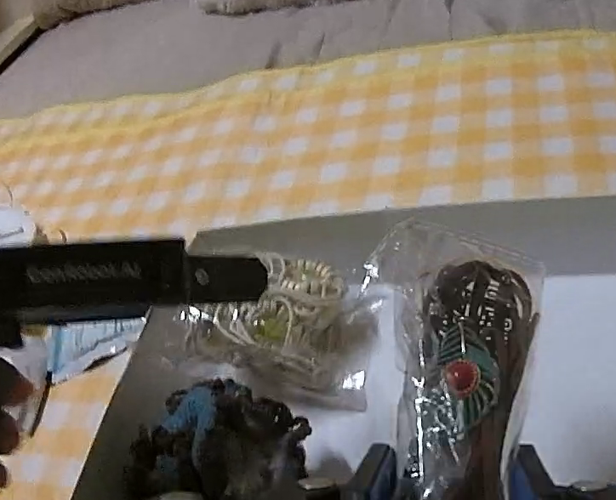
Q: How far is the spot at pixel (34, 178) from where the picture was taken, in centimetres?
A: 60.7 centimetres
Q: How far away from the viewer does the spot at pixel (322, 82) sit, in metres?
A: 0.545 metres
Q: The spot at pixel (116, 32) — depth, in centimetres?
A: 85.0 centimetres
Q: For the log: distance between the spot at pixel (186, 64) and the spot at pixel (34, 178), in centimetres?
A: 21.1 centimetres
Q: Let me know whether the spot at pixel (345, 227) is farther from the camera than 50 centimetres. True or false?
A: false
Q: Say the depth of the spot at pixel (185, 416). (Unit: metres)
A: 0.276 metres
